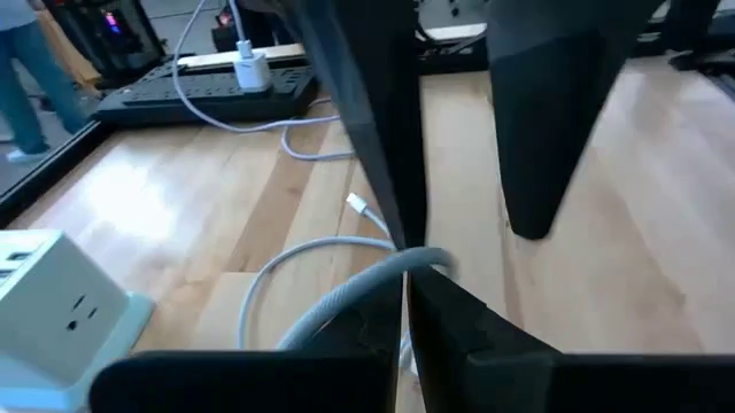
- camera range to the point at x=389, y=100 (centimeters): 7
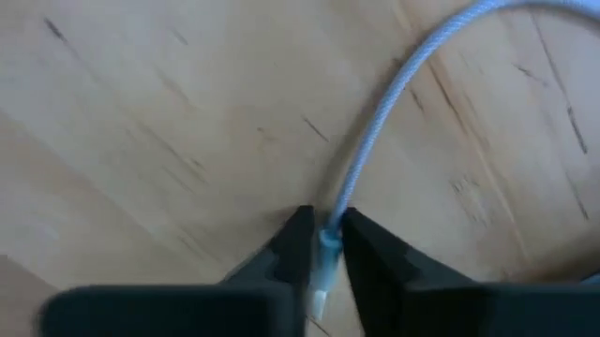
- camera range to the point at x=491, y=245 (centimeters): 12
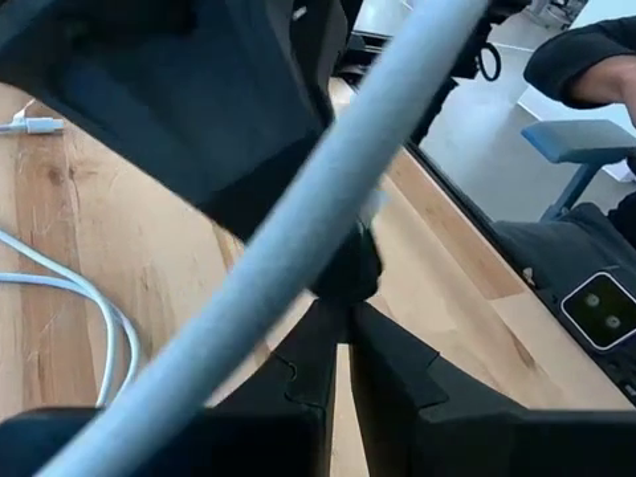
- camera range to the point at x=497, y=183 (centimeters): 215
